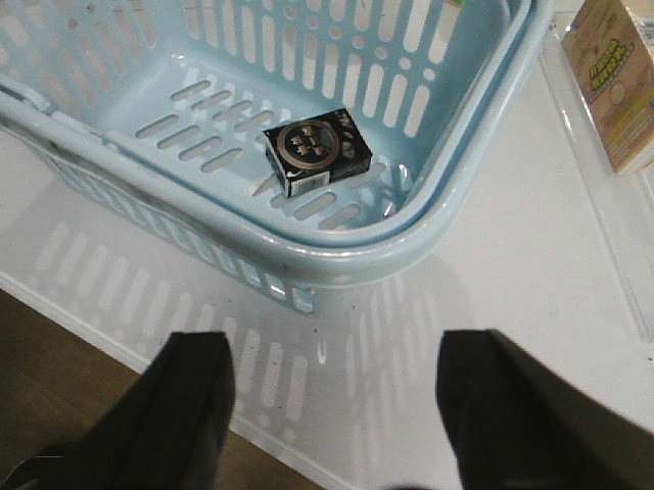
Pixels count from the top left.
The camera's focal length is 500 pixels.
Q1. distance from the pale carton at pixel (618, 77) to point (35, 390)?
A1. 111.3 centimeters

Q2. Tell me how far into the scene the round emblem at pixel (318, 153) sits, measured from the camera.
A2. 39.8 centimeters

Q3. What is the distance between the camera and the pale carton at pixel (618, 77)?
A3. 41.6 centimeters

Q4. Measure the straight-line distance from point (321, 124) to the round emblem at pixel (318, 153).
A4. 2.8 centimeters

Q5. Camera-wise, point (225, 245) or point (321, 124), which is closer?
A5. Point (225, 245)

